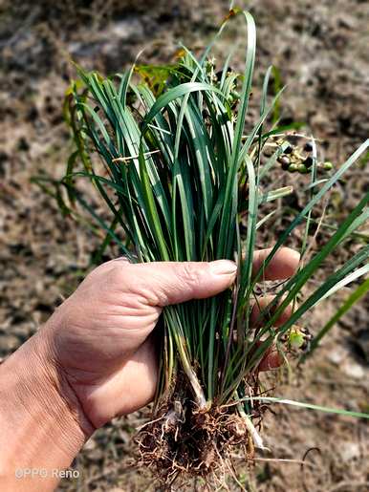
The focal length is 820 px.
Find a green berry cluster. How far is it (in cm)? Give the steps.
Location: (299, 159)
Edge pixels: (276, 143), (332, 168)
Size in pixels = sqrt((332 - 276)^2 + (168 - 143)^2) = 61 px
Physical size ≈ 4.2 cm
Depth = focal length * physical size / size in pixels = 820 * 4.2 / 61 = 56.5 cm
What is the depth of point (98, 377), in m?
0.566
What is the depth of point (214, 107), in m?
0.544
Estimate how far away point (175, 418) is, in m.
0.543
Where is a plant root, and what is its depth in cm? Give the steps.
Location: (191, 441)
Edge pixels: (138, 449), (249, 433)
Size in pixels = sqrt((249 - 138)^2 + (449 - 433)^2) = 112 px
Physical size ≈ 7.6 cm
Depth = focal length * physical size / size in pixels = 820 * 7.6 / 112 = 55.6 cm
